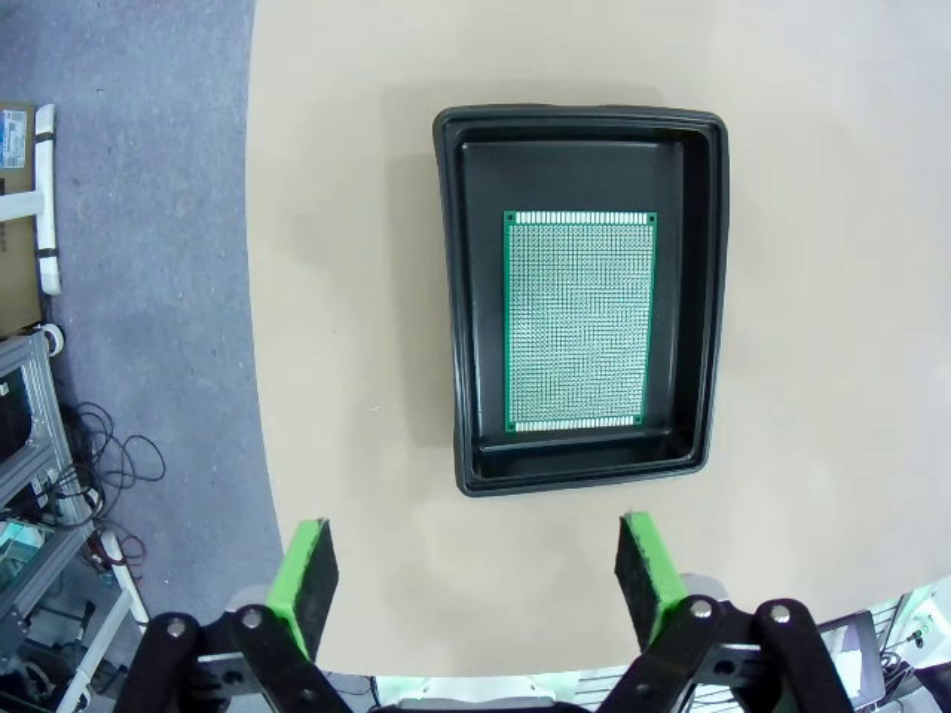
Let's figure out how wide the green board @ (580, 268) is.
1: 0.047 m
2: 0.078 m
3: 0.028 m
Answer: 2
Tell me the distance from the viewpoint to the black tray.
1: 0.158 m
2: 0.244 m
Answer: 2
